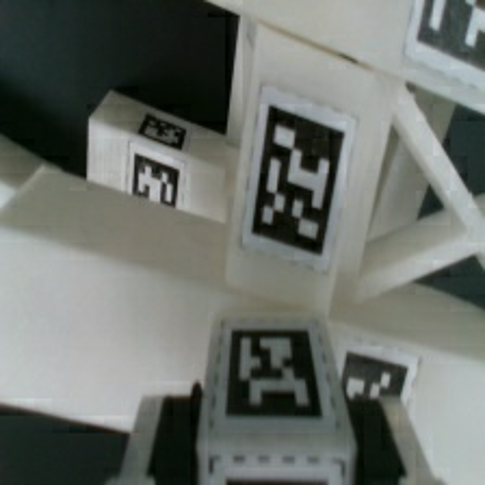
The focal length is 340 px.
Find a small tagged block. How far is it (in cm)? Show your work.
Pixel: (273, 405)
Endpoints: (204, 399), (343, 399)
Size in pixels = 343 - 204 = 139 px
Real size: about 2.7 cm
Distance = focal length * real size / size in pixels = 340 * 2.7 / 139 = 6.6 cm
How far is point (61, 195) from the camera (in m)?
0.107
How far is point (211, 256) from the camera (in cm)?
10.7
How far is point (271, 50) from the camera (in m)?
0.086
